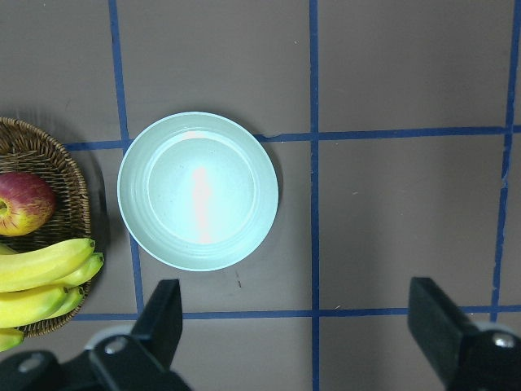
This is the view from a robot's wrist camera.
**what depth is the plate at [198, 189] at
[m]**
Estimated at 0.483 metres.

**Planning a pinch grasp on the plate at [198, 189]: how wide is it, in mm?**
Best guess: 197 millimetres.

